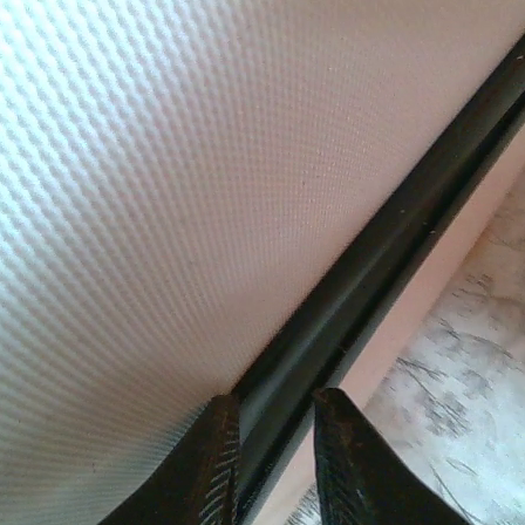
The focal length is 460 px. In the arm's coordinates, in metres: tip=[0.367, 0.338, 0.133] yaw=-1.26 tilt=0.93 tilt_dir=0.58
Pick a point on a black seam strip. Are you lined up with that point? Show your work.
Black seam strip: at (417, 209)
Going straight down, the gripper lands at: (298, 418)
Error right in the picture ≈ 0.034 m
Error up in the picture ≈ 0.053 m
Picture right, in the arm's axes = (cos(yaw), sin(yaw)) = (cos(-1.26), sin(-1.26)) = (0.306, -0.952)
Picture up, in the arm's axes = (-sin(yaw), cos(yaw)) = (0.952, 0.306)
Move = error right · picture right + error up · picture up = 0.034 · (0.306, -0.952) + 0.053 · (0.952, 0.306) = (0.061, -0.016) m
Target = tip + move = (0.367, 0.338) + (0.061, -0.016) = (0.428, 0.322) m
Distance to move = √(0.061² + (-0.016)²) = 0.063 m
Lined up (within 0.02 m)? 0.063 ≥ 0.02, so no
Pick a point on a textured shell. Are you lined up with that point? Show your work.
Textured shell: at (124, 185)
Going straight down, the gripper lands at: (298, 418)
Error right in the picture ≈ -0.001 m
Error up in the picture ≈ 0.022 m
Picture right, in the arm's axes = (cos(yaw), sin(yaw)) = (cos(-1.26), sin(-1.26)) = (0.306, -0.952)
Picture up, in the arm's axes = (-sin(yaw), cos(yaw)) = (0.952, 0.306)
Move = error right · picture right + error up · picture up = -0.001 · (0.306, -0.952) + 0.022 · (0.952, 0.306) = (0.021, 0.008) m
Target = tip + move = (0.367, 0.338) + (0.021, 0.008) = (0.388, 0.346) m
Distance to move = √(0.021² + 0.008²) = 0.022 m
Lined up (within 0.02 m)? 0.022 ≥ 0.02, so no
